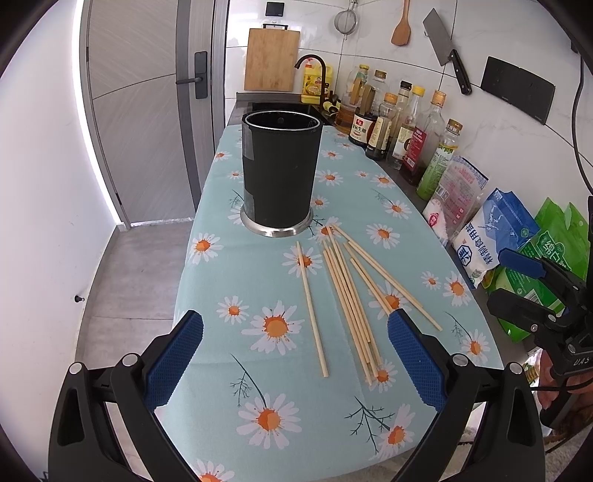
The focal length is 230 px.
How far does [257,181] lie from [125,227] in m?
1.780

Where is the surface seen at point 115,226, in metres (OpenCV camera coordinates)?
(-1.466, -0.176, 1.403)

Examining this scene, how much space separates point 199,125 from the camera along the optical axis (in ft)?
3.625

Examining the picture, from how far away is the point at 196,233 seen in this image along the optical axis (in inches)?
13.21

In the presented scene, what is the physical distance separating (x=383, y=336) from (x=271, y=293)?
14.8 cm

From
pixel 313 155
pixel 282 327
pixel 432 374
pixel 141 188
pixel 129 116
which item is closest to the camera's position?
pixel 432 374

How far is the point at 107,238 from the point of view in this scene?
1.293m

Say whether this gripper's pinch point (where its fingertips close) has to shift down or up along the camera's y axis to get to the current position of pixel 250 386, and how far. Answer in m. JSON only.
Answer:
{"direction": "down", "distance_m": 0.106}

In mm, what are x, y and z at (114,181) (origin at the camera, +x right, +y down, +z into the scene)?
(-1295, -471, 1177)

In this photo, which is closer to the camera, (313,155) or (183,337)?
(183,337)

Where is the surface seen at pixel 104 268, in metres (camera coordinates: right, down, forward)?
(-1.406, 0.145, 1.216)

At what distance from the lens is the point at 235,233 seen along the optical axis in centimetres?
34.3

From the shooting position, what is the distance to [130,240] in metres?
1.424

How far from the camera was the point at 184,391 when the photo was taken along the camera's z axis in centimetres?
18.2

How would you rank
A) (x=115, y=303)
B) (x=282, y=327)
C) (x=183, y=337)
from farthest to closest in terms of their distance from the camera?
(x=115, y=303) > (x=282, y=327) > (x=183, y=337)

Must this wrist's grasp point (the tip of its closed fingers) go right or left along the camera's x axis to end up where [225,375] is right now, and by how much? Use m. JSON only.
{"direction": "left", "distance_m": 0.075}

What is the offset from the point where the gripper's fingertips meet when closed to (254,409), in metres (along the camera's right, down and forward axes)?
(-0.043, 0.125, 0.052)

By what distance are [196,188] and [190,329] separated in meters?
1.545

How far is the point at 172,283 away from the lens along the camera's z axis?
1.249 metres

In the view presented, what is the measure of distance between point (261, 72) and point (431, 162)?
3.238ft

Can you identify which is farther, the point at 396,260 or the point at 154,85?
the point at 154,85

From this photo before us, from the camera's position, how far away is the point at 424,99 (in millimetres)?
452

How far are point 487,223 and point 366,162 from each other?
1.196ft

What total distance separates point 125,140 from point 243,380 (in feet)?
5.029

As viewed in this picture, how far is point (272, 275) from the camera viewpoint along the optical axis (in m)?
0.298

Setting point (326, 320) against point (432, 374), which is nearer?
point (432, 374)

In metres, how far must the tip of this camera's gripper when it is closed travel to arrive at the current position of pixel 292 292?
0.154
